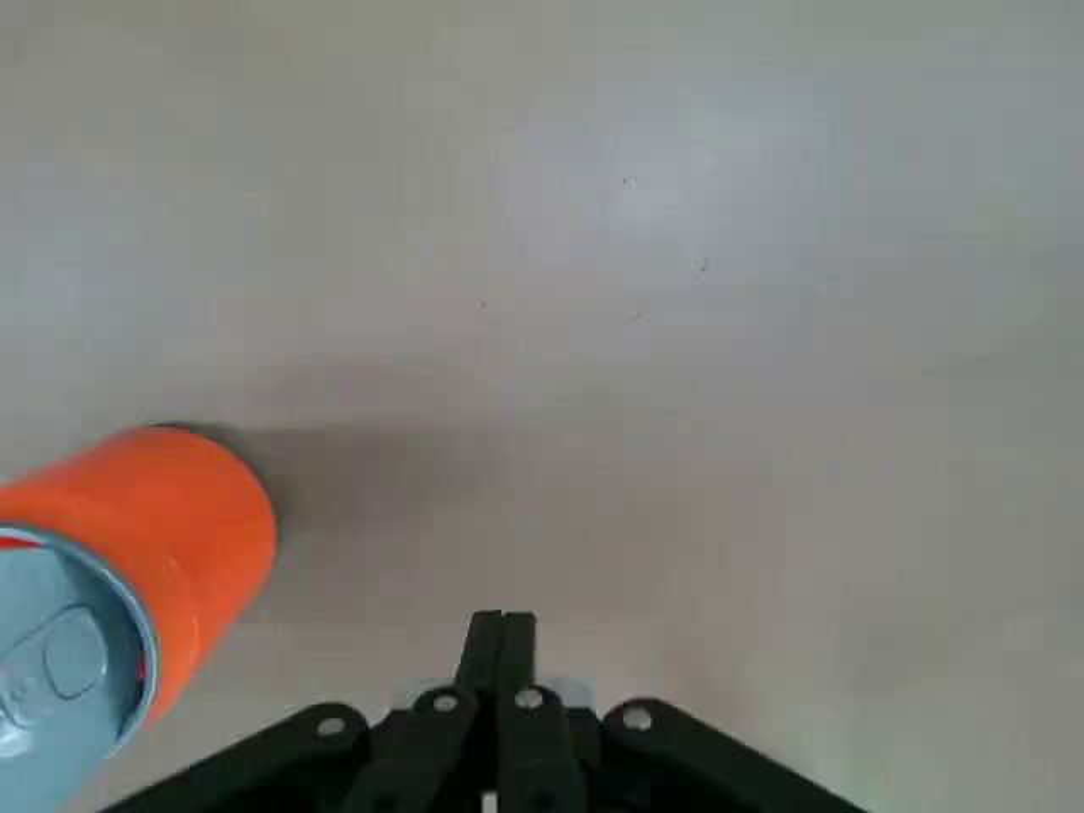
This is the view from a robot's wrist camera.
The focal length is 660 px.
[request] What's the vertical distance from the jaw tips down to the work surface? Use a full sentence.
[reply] To bring its tips level with the work surface, the hand must descend 16.5 inches.
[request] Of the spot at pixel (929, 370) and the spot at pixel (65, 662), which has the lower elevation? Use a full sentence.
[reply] Of the spot at pixel (929, 370) and the spot at pixel (65, 662), the spot at pixel (929, 370) is lower.
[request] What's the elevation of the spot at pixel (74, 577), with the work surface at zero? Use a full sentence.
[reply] Relative to the work surface, the height of the spot at pixel (74, 577) is 8.0 inches.
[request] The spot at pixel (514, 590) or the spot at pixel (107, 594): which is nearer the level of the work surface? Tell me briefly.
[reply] The one that's lower is the spot at pixel (514, 590).
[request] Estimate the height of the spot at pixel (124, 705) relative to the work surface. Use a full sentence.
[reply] Relative to the work surface, the height of the spot at pixel (124, 705) is 7.9 inches.
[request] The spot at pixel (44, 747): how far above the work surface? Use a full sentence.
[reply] Relative to the work surface, the height of the spot at pixel (44, 747) is 8.0 inches.
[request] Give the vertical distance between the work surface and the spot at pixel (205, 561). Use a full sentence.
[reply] Relative to the work surface, the height of the spot at pixel (205, 561) is 5.3 inches.
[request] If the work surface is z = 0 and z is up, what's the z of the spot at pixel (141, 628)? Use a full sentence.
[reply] Relative to the work surface, the height of the spot at pixel (141, 628) is 8.0 inches.
